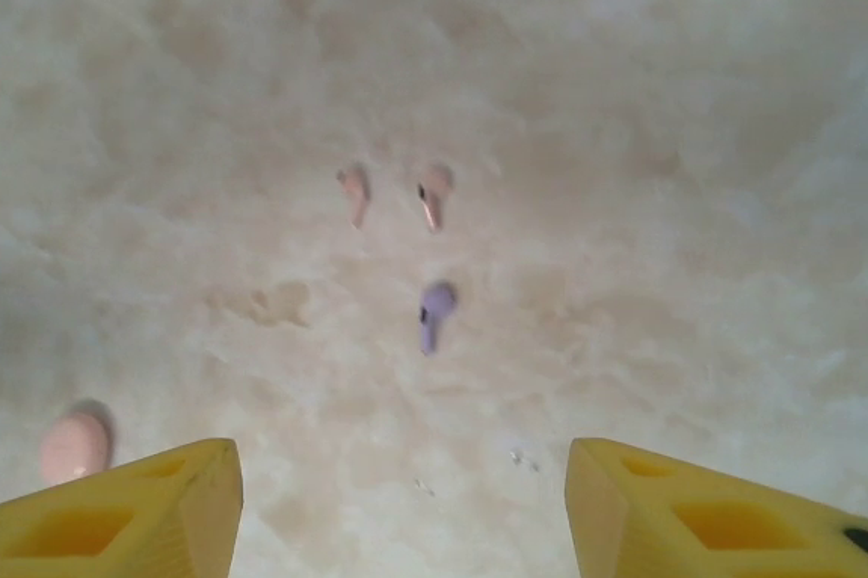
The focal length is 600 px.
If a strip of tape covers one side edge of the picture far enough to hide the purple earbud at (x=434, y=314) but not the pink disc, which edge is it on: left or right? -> right
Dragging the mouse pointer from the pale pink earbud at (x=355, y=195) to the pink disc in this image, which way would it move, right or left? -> left
